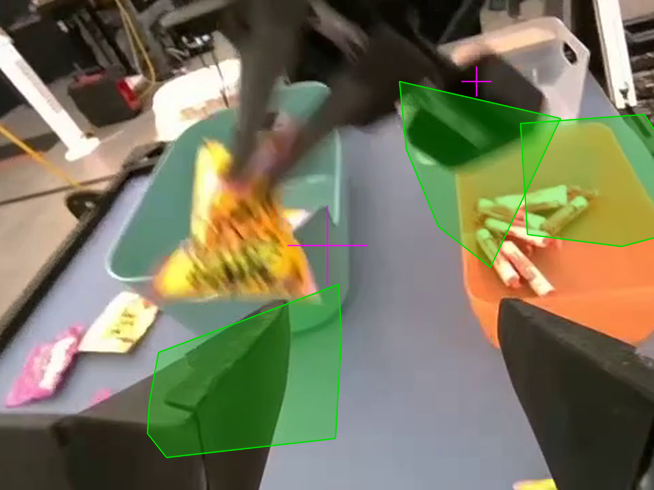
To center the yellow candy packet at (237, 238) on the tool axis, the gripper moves 0.054 m to the left and 0.002 m up.
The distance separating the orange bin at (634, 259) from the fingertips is 0.297 m.
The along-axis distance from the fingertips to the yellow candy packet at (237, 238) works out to 0.062 m.
